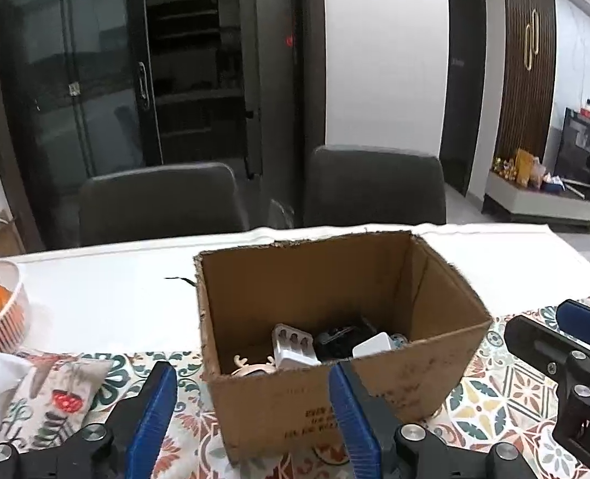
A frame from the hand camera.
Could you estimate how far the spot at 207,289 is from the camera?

around 31.8 cm

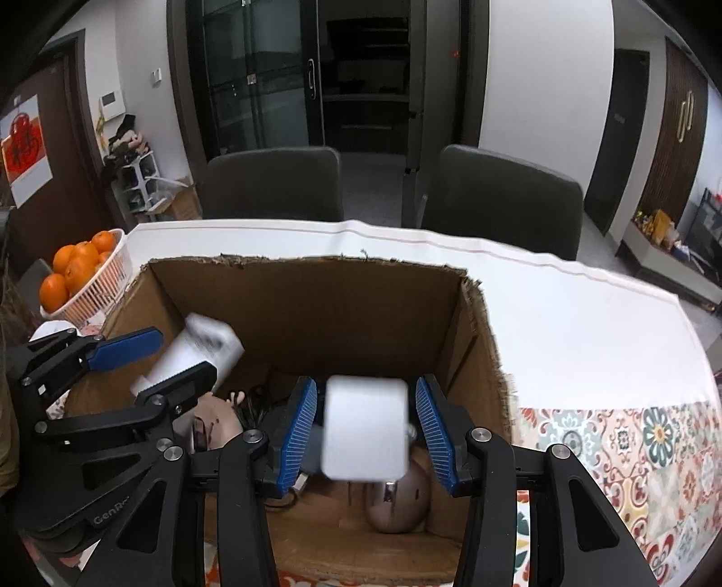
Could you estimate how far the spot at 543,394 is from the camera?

around 24.7 cm

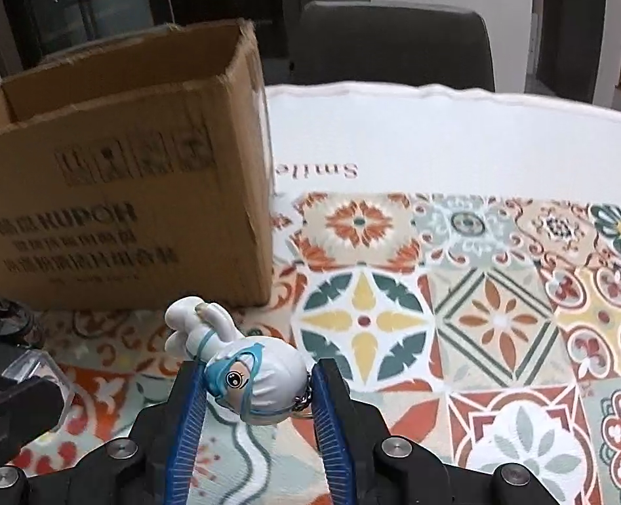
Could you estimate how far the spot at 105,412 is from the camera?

around 19.8 cm

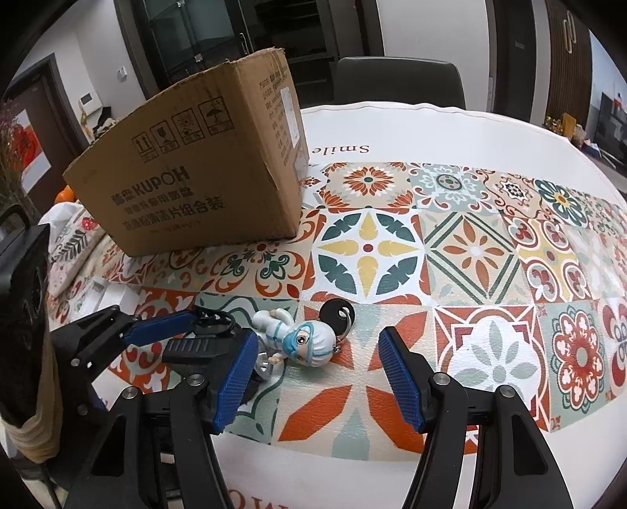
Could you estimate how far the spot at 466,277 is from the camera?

around 15.3 cm

